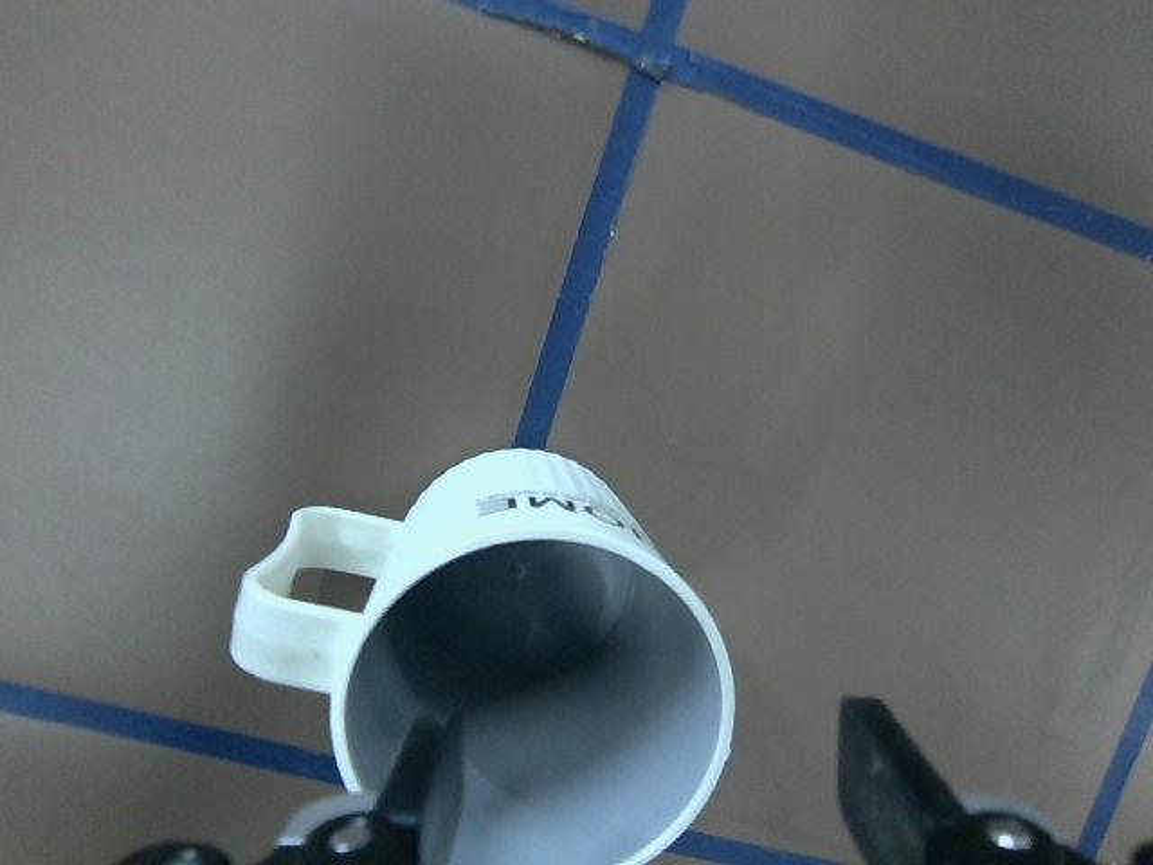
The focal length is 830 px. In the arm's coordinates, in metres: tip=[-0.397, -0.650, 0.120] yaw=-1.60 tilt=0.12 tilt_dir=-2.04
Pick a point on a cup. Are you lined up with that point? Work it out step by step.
Cup: at (526, 620)
Going straight down, the gripper lands at: (580, 556)
Error right in the image ≈ -0.018 m
Error up in the image ≈ -0.022 m
Image right, in the arm's axes = (cos(yaw), sin(yaw)) = (cos(-1.60), sin(-1.60)) = (-0.029, -1.000)
Image up, in the arm's axes = (-sin(yaw), cos(yaw)) = (1.000, -0.029)
Move = error right × image right + error up × image up = -0.018 × (-0.029, -1.000) + (-0.022) × (1.000, -0.029) = (-0.021, 0.019) m
Goal = tip + move = (-0.397, -0.650) + (-0.021, 0.019) = (-0.418, -0.631) m
Length of the move = √((-0.021)² + 0.019²) = 0.028 m
Lined up (within 0.02 m)? 0.028 ≥ 0.02, so no
